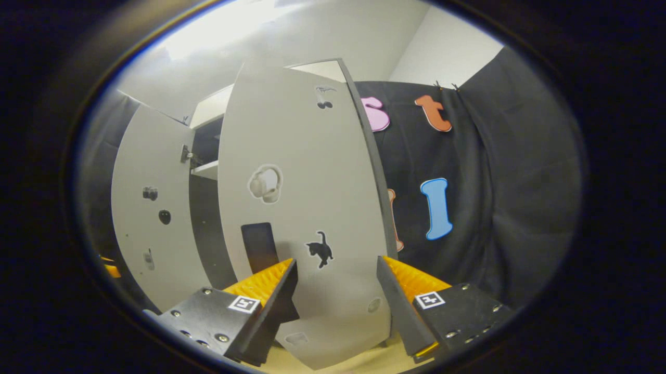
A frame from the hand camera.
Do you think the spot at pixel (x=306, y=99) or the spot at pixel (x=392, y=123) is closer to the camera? the spot at pixel (x=306, y=99)
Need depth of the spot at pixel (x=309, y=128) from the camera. 24.6 cm
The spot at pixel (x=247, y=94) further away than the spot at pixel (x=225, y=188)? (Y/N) Y
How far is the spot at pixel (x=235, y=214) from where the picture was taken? 16.3 cm
